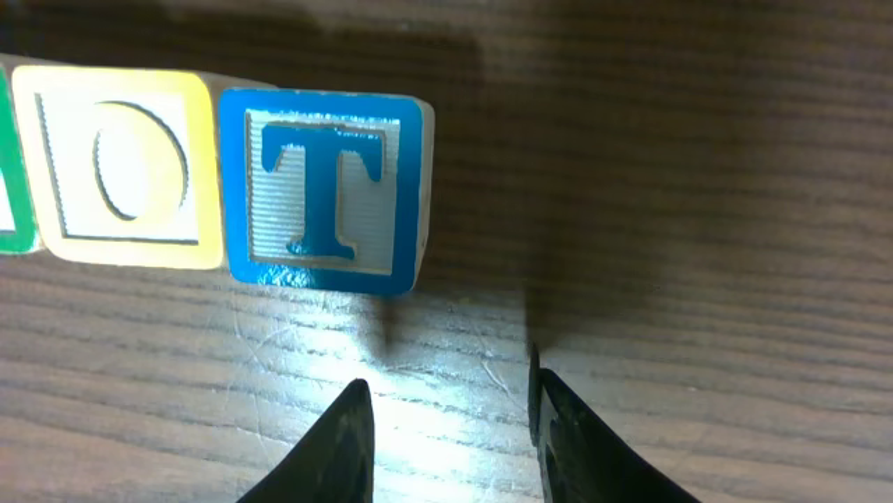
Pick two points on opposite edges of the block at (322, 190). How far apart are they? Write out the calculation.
True span: about 2.9 cm
Opposite edges: (317, 288), (327, 94)
Span in pixels = sqrt((327 - 317)^2 + (288 - 94)^2) = 194 px
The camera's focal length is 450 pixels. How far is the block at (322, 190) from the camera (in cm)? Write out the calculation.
Distance from the camera = focal length * true span / span in pixels = 450 * 2.9 / 194 = 6.7 cm
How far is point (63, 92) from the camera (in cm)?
6.6
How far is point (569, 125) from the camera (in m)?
0.093
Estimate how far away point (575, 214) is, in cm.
9.8
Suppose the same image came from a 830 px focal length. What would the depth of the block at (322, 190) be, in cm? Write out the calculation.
Distance from the camera = focal length * true span / span in pixels = 830 * 2.9 / 194 = 12.4 cm
